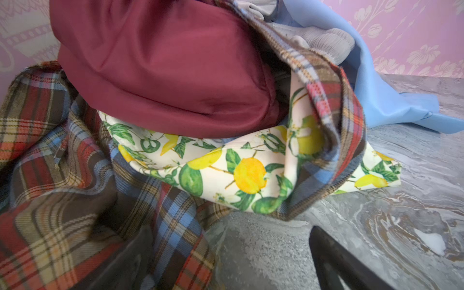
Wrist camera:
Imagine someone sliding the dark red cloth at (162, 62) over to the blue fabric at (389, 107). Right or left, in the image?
right

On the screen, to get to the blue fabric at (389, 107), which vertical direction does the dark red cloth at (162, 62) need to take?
down

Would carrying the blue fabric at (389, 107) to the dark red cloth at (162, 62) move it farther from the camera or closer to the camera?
closer

